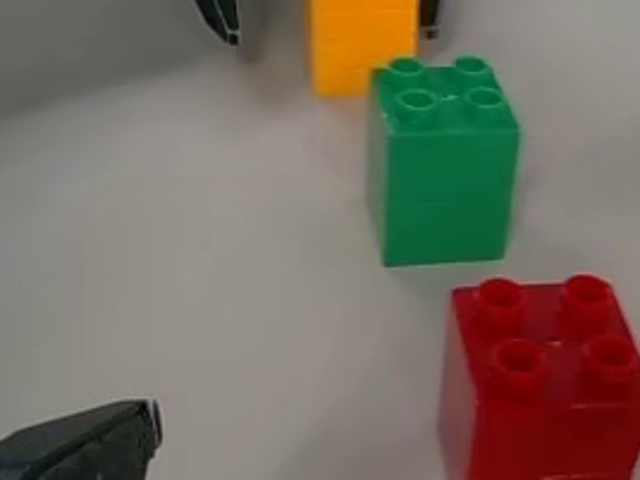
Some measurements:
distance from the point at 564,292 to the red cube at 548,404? Approx. 24 mm.
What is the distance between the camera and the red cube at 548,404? Approx. 147 mm.
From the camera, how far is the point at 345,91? Approx. 293 mm.
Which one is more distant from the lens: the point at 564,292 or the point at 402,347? The point at 402,347.
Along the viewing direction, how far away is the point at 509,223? Approx. 249 mm.
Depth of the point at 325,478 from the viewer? Approx. 184 mm.
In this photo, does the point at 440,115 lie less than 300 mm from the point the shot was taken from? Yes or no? Yes.
